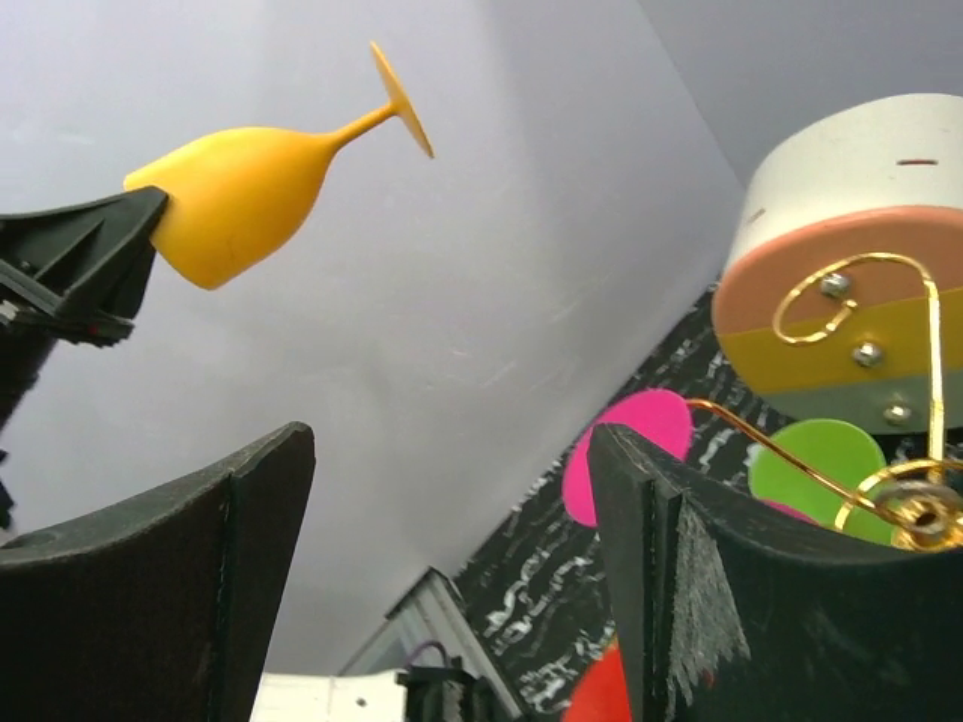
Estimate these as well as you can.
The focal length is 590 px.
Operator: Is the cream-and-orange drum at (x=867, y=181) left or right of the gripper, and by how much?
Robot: 28.8 centimetres to the right.
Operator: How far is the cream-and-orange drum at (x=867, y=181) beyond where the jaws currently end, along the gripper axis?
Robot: 28.2 centimetres.
